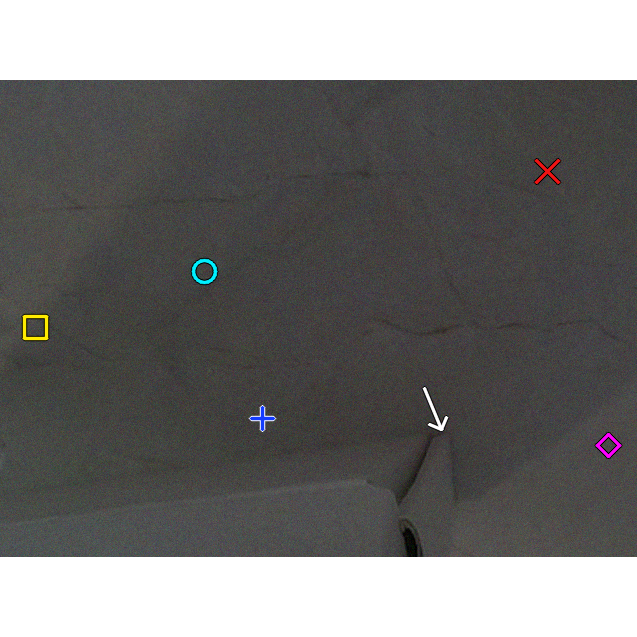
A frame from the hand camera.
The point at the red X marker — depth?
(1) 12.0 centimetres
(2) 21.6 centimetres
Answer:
2
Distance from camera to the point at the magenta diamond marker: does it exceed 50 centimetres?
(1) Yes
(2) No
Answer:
2
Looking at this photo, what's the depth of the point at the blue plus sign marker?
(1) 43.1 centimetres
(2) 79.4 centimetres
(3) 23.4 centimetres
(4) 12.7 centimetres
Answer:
3
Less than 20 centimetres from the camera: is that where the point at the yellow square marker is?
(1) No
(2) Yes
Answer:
1
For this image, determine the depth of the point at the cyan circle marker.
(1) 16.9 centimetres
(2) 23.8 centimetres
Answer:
2
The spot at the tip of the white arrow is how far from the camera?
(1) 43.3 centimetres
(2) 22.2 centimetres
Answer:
2
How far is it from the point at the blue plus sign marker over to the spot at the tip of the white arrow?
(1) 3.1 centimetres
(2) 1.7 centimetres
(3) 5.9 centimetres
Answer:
3
